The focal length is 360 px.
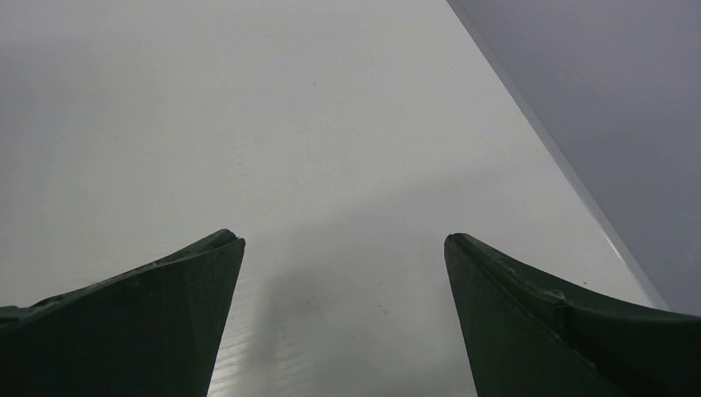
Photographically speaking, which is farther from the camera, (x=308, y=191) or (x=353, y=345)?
(x=308, y=191)

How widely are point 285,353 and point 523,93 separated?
10.82 inches

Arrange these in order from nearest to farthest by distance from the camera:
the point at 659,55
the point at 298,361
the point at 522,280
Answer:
1. the point at 522,280
2. the point at 298,361
3. the point at 659,55

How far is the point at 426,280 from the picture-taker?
0.674 feet

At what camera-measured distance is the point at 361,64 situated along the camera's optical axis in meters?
0.289

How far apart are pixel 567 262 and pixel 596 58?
139 mm

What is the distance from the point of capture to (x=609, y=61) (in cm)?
22.8

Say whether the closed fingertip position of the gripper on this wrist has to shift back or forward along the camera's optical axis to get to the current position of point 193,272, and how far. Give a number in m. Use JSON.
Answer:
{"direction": "back", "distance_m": 0.044}

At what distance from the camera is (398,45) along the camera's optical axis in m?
0.305

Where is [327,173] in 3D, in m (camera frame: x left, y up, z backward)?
(0.013, 0.016, -0.236)

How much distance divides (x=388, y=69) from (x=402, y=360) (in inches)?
8.50

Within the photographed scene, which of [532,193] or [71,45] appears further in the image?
[71,45]

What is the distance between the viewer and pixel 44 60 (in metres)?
0.267

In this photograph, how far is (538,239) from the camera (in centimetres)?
22.4

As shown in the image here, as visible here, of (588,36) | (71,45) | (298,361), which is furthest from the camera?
(71,45)

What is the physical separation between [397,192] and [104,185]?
0.183 meters

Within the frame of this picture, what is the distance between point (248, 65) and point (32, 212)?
171 millimetres

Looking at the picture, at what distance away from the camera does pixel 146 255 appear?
0.200m

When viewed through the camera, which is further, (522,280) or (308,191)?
(308,191)

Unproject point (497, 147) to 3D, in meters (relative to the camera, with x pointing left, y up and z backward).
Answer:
(-0.108, 0.036, -0.258)

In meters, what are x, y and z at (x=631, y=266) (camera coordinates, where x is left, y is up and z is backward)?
(-0.180, -0.044, -0.223)

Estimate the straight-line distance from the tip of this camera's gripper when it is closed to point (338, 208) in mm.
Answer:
75

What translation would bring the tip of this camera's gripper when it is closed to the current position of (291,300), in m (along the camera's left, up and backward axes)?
(0.028, -0.038, -0.044)

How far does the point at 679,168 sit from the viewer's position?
20.3 centimetres

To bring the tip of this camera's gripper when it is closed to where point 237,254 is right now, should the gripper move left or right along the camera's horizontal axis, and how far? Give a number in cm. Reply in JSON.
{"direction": "left", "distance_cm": 4.3}

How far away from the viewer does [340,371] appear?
0.586 ft

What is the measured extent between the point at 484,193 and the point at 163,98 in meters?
0.236
